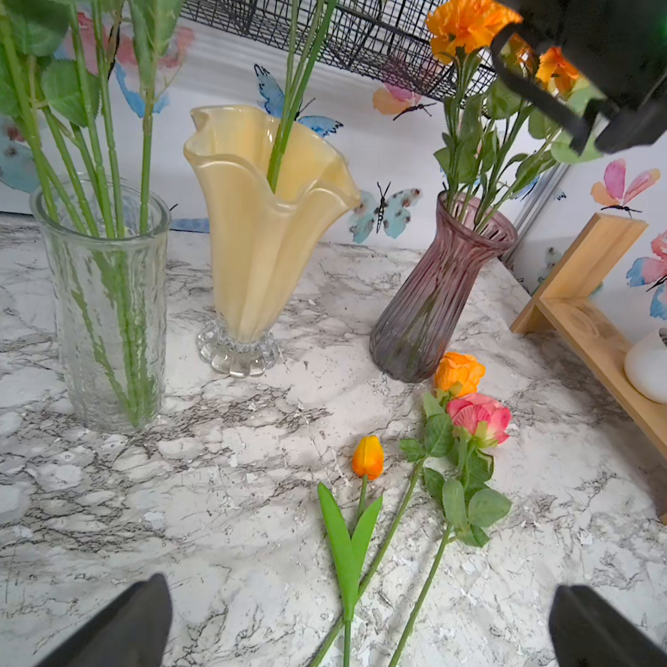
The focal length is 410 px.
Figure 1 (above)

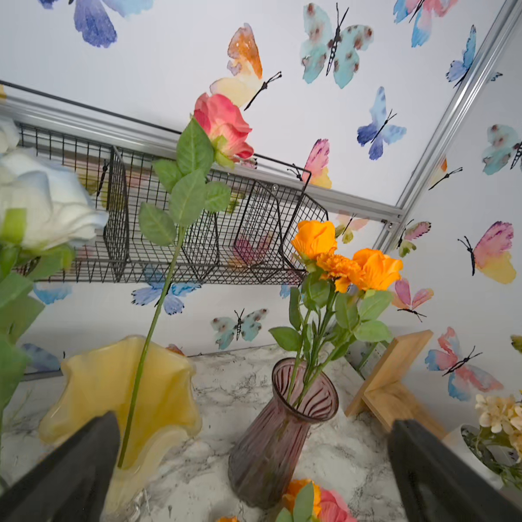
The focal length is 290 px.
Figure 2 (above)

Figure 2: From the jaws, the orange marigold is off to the right as seen in the photo.
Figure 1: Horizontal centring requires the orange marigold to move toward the left.
